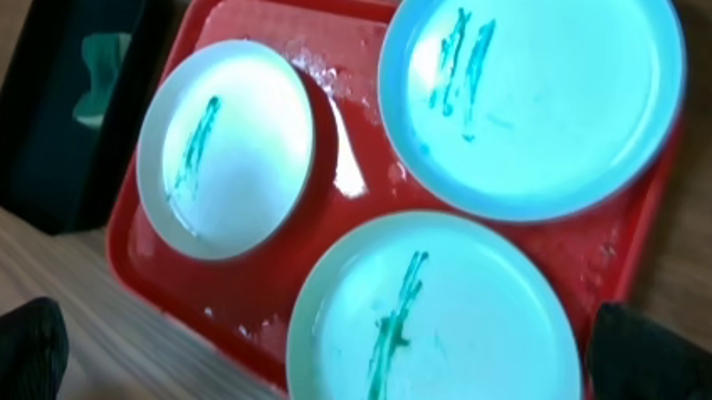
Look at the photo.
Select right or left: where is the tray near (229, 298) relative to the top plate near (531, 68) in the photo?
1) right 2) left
2
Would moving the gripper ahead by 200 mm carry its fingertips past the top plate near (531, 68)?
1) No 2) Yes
1
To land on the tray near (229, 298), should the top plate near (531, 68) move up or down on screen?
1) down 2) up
1
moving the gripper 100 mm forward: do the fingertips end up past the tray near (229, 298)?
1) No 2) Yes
1
